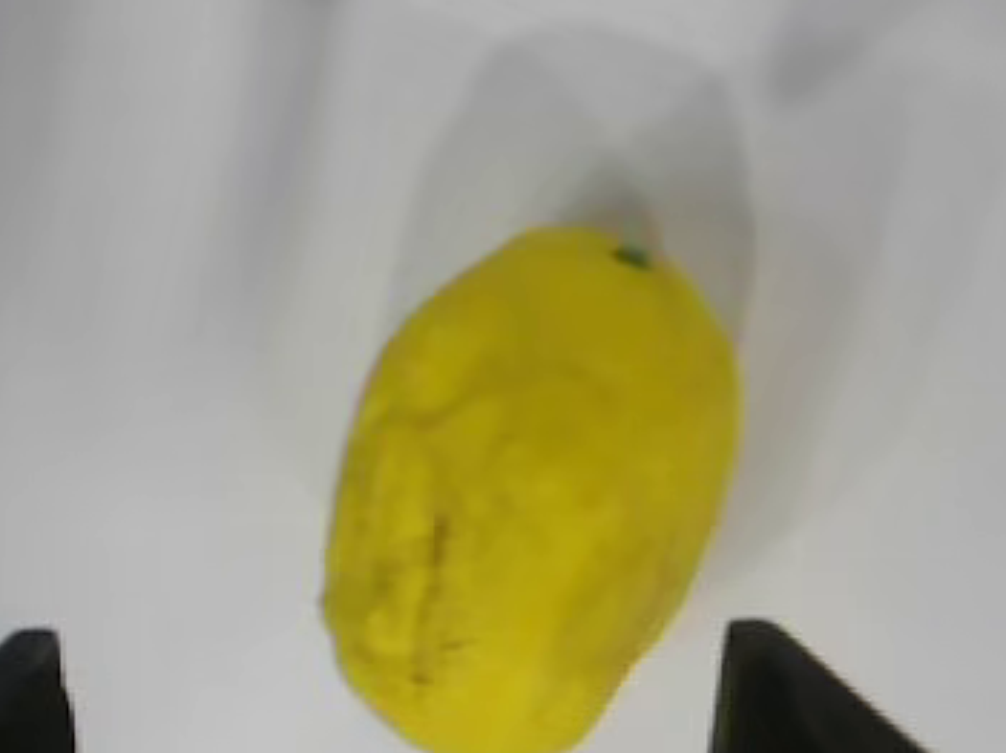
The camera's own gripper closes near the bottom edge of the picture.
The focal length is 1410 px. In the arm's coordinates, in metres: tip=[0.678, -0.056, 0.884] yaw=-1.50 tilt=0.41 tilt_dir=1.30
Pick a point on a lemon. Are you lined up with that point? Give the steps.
Lemon: at (533, 495)
Spot straight below the gripper: (524, 538)
Gap right in the image ≈ 0.000 m
Gap up in the image ≈ 0.005 m
Image right, in the arm's axes = (cos(yaw), sin(yaw)) = (cos(-1.50), sin(-1.50)) = (0.071, -0.997)
Image up, in the arm's axes = (-sin(yaw), cos(yaw)) = (0.997, 0.071)
Move = gap right · image right + gap up · image up = 0.000 · (0.071, -0.997) + 0.005 · (0.997, 0.071) = (0.005, 0.000) m
Goal = tip + move = (0.678, -0.056) + (0.005, 0.000) = (0.683, -0.056) m
Distance to move = √(0.005² + 0.000²) = 0.005 m
Lined up (within 0.02 m)? 0.005 < 0.02, so yes
